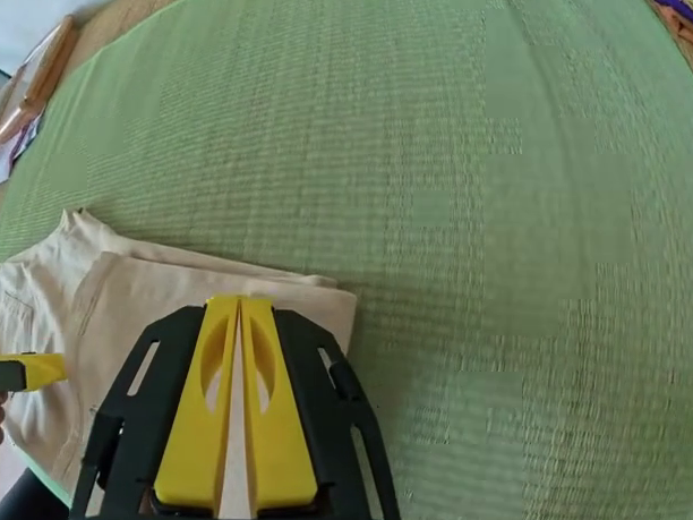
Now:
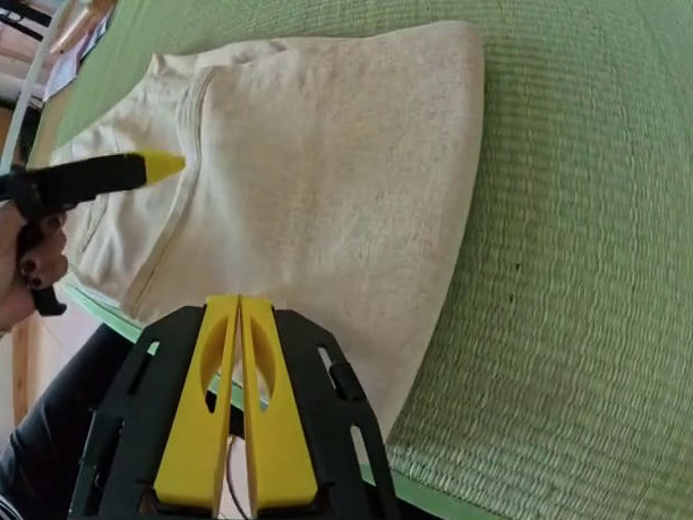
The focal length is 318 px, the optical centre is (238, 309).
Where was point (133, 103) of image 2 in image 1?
[49, 253]
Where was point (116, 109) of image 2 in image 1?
[36, 249]
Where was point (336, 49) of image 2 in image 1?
[217, 282]
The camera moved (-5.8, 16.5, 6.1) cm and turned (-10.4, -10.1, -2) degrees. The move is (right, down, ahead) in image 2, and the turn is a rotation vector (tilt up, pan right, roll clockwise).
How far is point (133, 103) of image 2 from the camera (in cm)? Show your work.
Match in image 1: (49, 253)
Lens distortion: too large to triangulate
Estimated depth ≈ 50.9 cm
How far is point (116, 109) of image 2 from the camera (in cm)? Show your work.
Match in image 1: (36, 249)
Lens distortion: too large to triangulate
Estimated depth ≈ 55.5 cm
